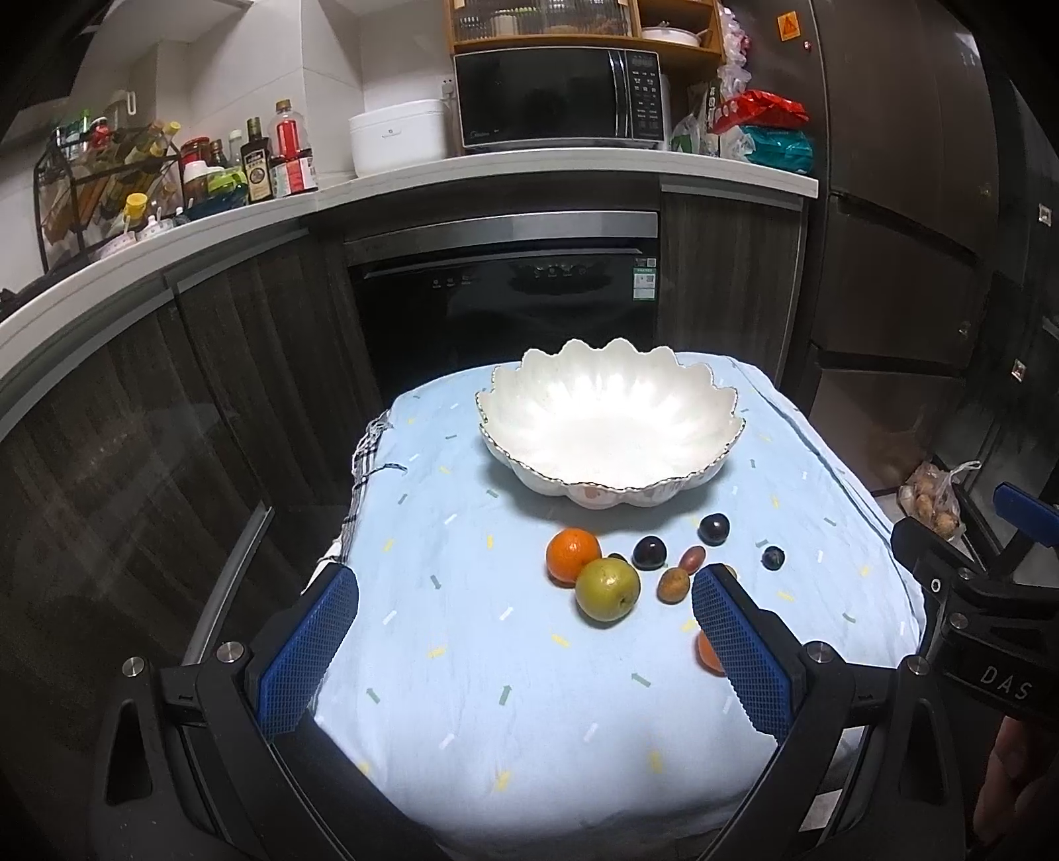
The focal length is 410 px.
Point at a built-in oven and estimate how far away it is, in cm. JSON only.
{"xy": [503, 291], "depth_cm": 71.3}
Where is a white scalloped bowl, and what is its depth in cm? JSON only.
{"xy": [609, 424], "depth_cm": 47.7}
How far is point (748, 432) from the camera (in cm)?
44.6
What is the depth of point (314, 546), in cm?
61.0
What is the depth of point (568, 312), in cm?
73.9
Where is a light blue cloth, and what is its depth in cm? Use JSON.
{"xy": [516, 695], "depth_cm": 24.3}
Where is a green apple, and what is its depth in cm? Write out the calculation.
Pixel: (607, 589)
Edges: (584, 612), (630, 565)
Size in pixels = √((630 - 584)² + (612 - 565)²) = 66 px
Real size ≈ 4.7 cm
Distance = focal length · real size / size in pixels = 410 · 4.7 / 66 = 29.2 cm
